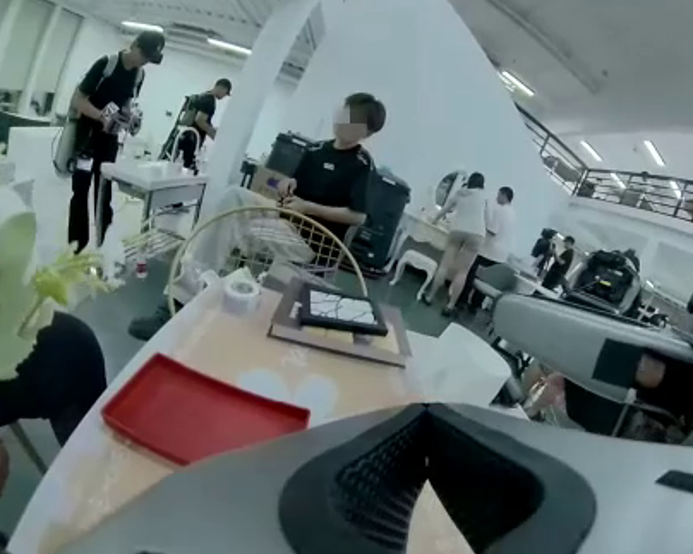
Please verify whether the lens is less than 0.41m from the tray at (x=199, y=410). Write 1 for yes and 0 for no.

1

